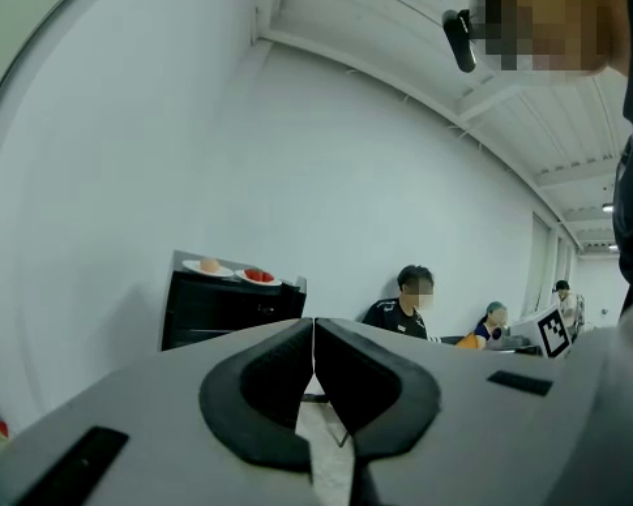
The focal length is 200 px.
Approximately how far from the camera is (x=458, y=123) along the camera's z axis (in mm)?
1414

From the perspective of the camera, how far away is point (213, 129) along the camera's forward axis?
1.039 meters

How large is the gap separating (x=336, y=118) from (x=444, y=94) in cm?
114.5

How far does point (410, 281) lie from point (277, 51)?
2.072m

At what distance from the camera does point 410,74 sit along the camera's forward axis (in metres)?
1.187

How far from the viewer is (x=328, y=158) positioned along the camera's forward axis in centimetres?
125.9

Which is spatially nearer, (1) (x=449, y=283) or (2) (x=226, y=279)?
(2) (x=226, y=279)

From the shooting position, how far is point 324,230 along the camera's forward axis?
1286 millimetres

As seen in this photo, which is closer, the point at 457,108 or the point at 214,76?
the point at 214,76

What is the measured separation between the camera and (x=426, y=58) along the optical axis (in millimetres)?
1013

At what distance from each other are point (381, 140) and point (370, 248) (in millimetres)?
859

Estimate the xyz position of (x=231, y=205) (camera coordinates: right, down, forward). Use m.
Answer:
(-0.530, -0.287, 1.139)

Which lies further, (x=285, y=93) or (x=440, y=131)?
(x=440, y=131)

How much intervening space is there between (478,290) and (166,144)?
8.834 feet

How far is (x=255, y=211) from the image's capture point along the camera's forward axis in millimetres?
1176

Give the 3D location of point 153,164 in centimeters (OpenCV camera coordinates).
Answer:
(-73.4, -36.8, 66.6)

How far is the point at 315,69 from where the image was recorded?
1.177 metres

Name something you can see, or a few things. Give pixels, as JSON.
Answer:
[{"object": "fridge", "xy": [226, 313]}]
